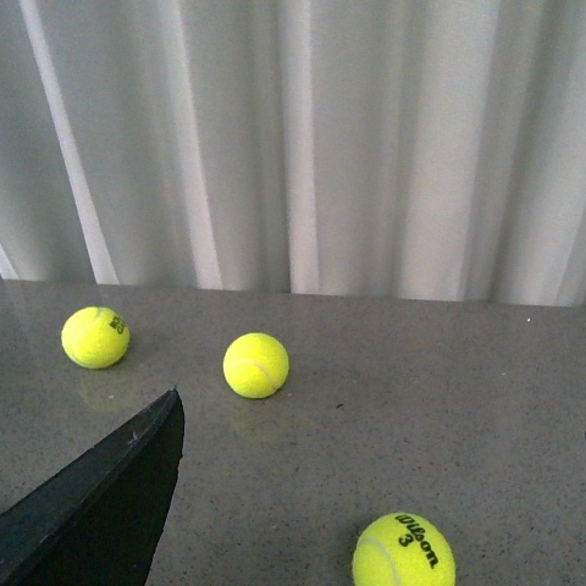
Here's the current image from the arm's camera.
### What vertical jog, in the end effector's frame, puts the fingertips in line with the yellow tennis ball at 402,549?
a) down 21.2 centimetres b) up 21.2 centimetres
a

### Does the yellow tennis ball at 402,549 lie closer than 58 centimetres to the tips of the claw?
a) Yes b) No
a

